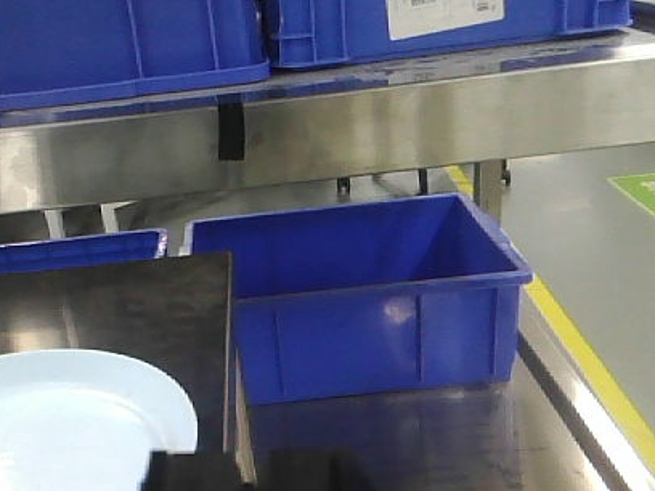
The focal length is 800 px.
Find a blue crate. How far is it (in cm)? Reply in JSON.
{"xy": [376, 297], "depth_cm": 106.5}
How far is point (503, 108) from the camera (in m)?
0.525
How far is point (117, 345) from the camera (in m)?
0.456
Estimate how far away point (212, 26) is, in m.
0.652
